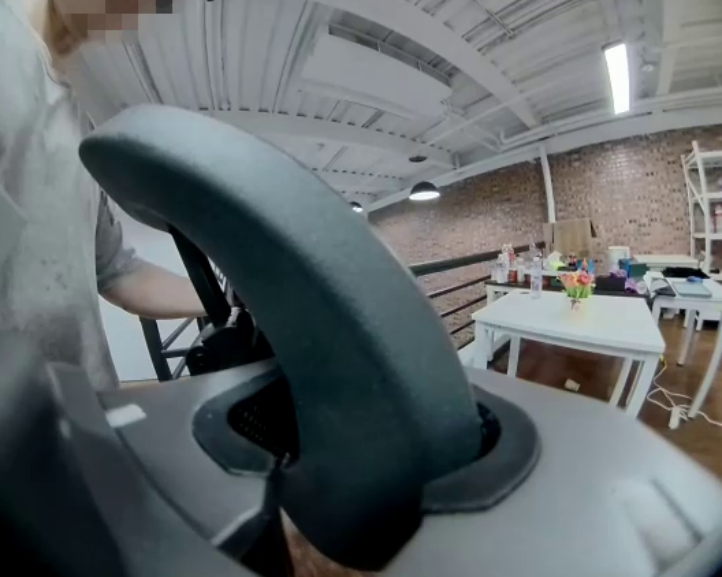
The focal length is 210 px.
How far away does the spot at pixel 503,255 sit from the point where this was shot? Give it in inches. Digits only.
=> 59.3
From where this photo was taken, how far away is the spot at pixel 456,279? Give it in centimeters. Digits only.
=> 457.9
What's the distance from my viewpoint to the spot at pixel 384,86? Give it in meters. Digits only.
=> 1.467
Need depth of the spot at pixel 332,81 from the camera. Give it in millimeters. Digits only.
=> 1348
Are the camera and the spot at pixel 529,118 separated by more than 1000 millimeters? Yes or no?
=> yes
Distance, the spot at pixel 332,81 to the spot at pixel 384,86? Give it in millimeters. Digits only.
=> 529
